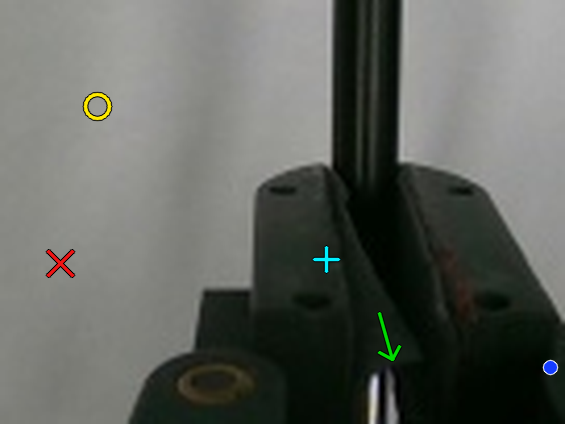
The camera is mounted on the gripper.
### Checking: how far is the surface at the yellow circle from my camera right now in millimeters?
146

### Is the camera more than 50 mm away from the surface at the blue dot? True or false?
true

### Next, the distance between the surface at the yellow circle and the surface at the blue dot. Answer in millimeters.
93

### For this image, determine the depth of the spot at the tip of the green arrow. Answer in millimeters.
85

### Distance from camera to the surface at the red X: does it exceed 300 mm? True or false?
false

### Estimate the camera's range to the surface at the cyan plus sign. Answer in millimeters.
86

